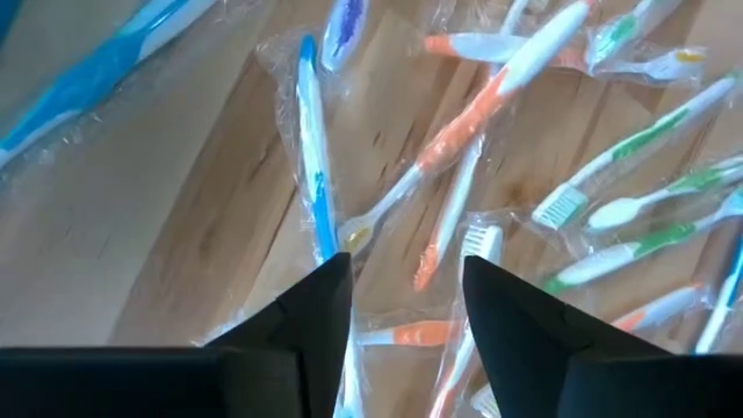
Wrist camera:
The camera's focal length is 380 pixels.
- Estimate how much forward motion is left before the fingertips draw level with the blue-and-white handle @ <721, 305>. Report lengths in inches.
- Approximately 4.9 inches.
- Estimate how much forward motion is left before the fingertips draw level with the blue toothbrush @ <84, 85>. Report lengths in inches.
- Approximately 1.7 inches.
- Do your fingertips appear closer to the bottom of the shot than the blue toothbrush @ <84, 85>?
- Yes.
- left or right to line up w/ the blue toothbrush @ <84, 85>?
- Left, no doubt.
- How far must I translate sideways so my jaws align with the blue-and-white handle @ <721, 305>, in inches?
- Something like 9.1 inches to the right.
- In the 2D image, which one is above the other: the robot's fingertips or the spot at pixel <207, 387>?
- In the 2D image, the robot's fingertips are above the spot at pixel <207, 387>.
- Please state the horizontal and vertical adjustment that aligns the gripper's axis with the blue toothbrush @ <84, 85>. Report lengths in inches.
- Go 4.5 inches to the left and 2.1 inches up.
